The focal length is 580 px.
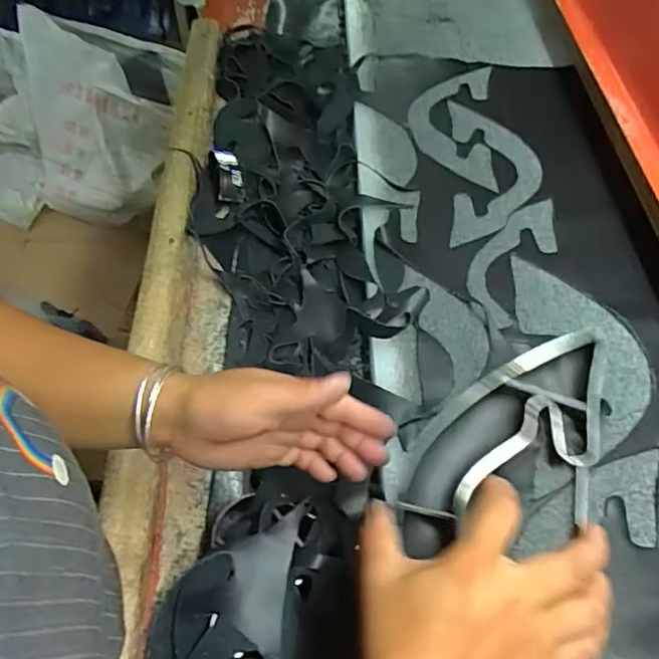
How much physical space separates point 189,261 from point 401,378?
0.862ft

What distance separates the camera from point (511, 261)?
63.1 cm

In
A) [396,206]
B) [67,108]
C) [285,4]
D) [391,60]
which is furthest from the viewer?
[67,108]

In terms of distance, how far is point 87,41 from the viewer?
1498 mm

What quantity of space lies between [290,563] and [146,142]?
147.7 centimetres

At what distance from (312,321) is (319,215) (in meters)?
0.153

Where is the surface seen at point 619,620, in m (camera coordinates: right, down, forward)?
(0.208, 0.209, 0.415)

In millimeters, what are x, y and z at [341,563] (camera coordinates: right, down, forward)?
(9, 179, 441)

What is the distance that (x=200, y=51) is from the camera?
2.595 feet

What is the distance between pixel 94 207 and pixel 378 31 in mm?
1234

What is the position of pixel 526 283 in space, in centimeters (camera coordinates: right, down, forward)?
(21.1, -4.9, 61.7)

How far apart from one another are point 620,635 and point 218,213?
54.9 centimetres

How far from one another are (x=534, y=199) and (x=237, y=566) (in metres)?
0.531

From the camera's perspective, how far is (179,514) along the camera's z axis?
480mm

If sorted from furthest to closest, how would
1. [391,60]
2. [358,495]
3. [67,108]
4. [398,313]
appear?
[67,108] > [391,60] > [398,313] > [358,495]

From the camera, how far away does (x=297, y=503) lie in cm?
46.3

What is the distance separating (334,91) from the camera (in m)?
0.793

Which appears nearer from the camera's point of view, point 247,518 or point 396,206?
point 247,518

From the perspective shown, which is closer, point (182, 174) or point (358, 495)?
point (358, 495)

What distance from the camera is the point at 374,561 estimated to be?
33.0cm

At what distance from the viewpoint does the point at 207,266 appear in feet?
2.069

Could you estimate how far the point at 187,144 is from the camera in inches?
26.84

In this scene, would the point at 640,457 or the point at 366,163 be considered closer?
the point at 640,457
